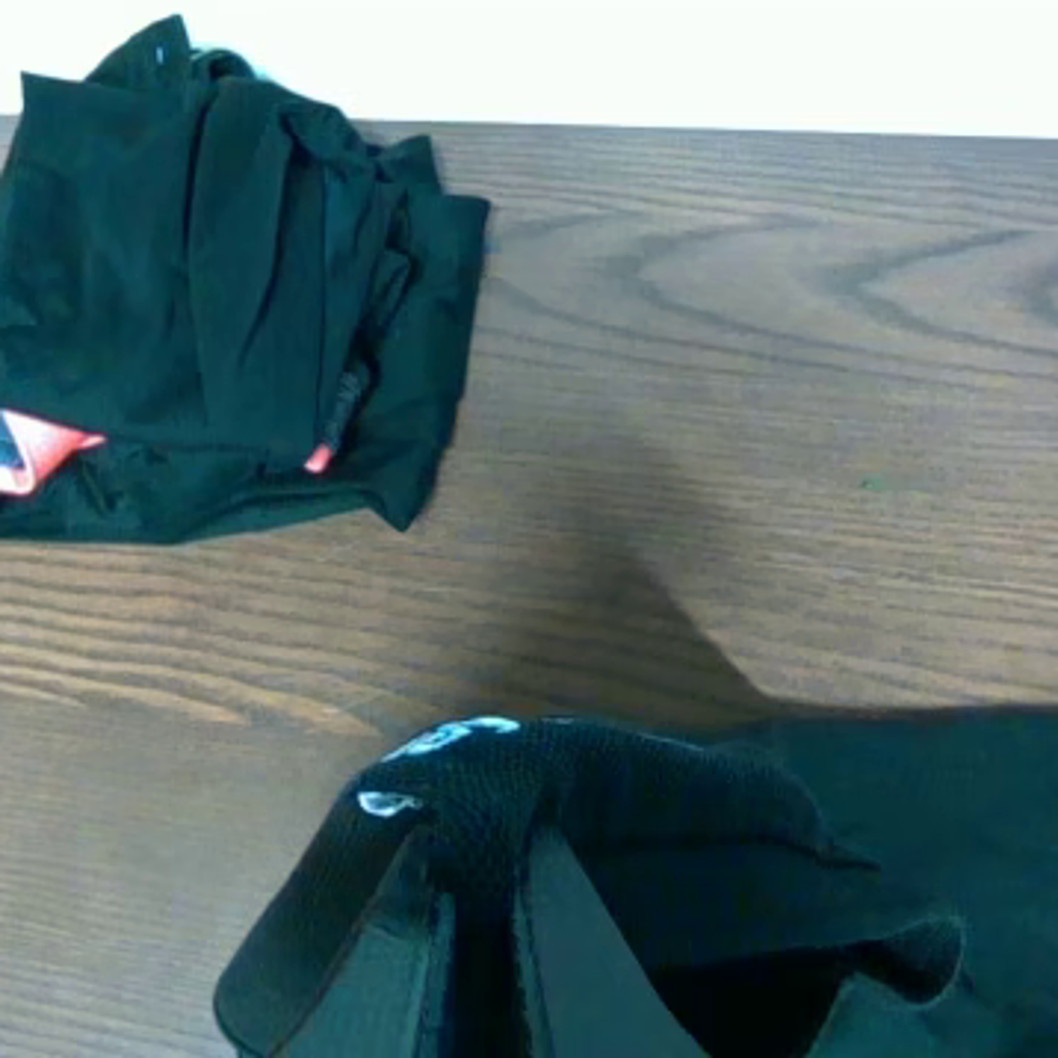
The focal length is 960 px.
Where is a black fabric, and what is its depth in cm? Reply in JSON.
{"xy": [229, 258], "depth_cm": 39.1}
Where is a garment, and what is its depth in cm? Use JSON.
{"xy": [991, 882], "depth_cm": 36.2}
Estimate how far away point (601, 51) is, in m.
0.49
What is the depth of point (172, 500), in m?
0.43
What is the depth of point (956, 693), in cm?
40.5
